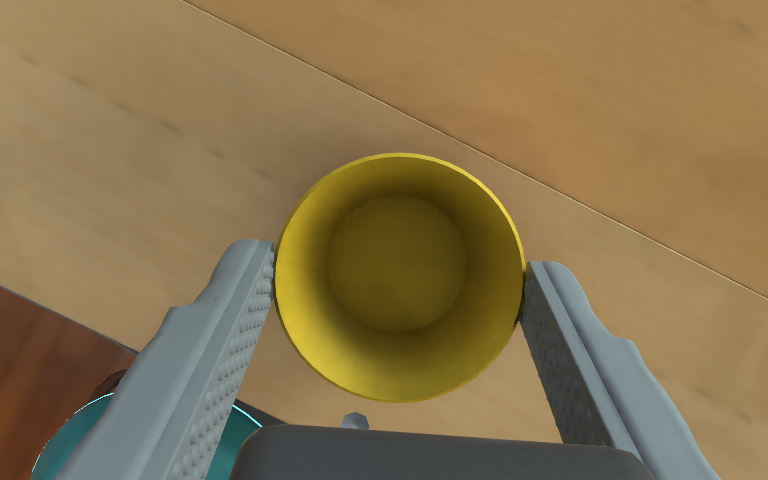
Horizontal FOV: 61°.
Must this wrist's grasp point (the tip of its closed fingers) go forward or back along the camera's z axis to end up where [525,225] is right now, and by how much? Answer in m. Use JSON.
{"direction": "forward", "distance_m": 0.081}

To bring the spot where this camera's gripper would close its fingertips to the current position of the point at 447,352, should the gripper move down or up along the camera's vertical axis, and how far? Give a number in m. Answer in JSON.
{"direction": "down", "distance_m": 0.020}

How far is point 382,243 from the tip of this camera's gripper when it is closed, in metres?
0.022

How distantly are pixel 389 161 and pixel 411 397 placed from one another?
60mm

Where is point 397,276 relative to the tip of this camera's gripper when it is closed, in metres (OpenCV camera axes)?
(0.000, 0.000, 0.021)

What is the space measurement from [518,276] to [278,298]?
0.061 meters

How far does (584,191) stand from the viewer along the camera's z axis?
0.248 meters

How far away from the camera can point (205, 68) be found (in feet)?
0.798

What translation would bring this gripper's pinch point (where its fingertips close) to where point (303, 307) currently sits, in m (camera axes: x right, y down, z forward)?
(-0.025, 0.008, 0.005)

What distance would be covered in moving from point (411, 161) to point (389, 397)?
6.0cm

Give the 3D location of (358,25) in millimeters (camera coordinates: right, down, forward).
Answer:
(-9, -80, 241)

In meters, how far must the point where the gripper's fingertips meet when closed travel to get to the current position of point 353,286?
0.025

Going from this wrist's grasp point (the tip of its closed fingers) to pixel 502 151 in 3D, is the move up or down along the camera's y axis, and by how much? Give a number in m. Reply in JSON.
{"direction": "up", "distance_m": 0.044}

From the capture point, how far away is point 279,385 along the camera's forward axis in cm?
25.7

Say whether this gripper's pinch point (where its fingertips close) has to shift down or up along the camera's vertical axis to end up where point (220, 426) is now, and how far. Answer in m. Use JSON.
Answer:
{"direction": "down", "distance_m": 0.024}

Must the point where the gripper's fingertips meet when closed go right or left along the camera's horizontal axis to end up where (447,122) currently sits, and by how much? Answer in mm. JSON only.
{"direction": "right", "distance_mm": 20}

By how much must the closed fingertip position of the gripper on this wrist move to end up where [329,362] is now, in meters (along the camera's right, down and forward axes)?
(-0.018, 0.022, 0.001)

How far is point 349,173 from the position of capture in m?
0.161

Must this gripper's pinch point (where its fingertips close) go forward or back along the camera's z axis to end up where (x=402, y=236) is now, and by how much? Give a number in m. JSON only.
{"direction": "forward", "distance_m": 0.020}

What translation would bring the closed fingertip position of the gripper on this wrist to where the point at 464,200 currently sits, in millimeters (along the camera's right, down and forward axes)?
(17, -21, 2)
